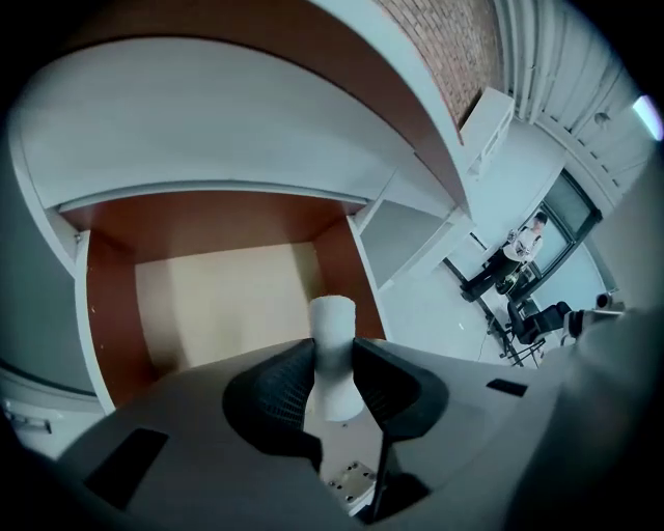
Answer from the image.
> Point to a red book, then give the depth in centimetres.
There isn't a red book in this view.
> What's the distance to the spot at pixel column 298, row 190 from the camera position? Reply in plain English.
The picture puts the spot at pixel column 298, row 190 at a depth of 13.2cm.
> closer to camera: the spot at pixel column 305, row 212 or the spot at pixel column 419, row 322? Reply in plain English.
For the spot at pixel column 305, row 212 versus the spot at pixel column 419, row 322, closer to the camera is the spot at pixel column 305, row 212.
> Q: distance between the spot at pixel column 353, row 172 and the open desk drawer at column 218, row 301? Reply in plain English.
distance from the spot at pixel column 353, row 172 to the open desk drawer at column 218, row 301 is roughly 23.0cm
